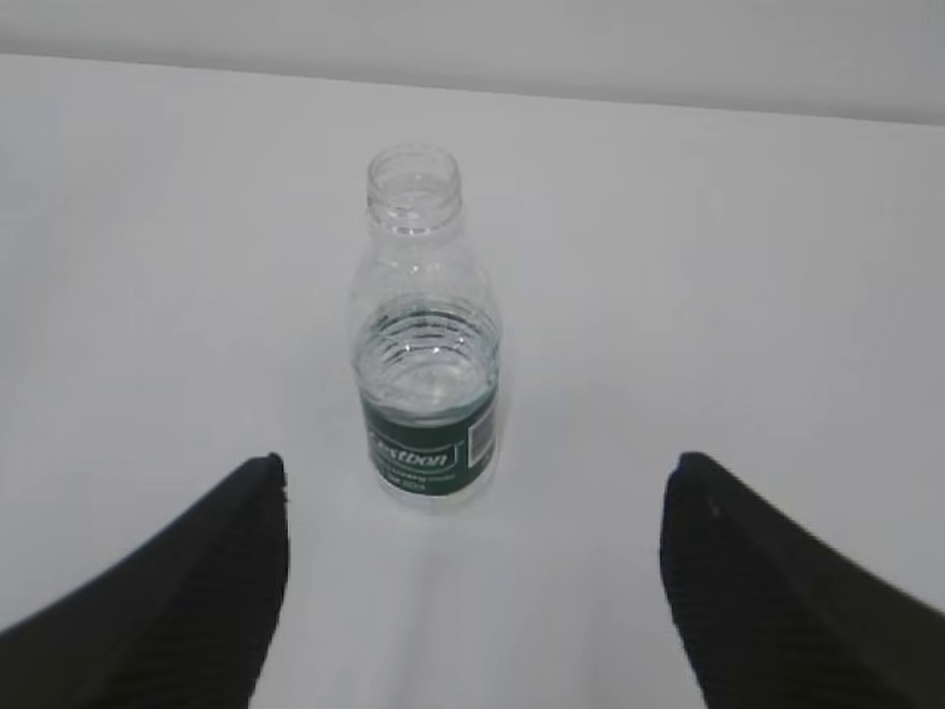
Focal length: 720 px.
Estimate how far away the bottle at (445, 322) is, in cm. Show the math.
Real size ≈ 5.7 cm
Edges: (350, 322), (499, 322)
Apparent size = 499 − 350 = 149 px
Distance from the camera = focal length × real size / apparent size = 720 × 5.7 / 149 = 27.5 cm
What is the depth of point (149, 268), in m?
0.44
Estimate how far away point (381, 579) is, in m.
0.32
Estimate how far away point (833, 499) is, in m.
0.34
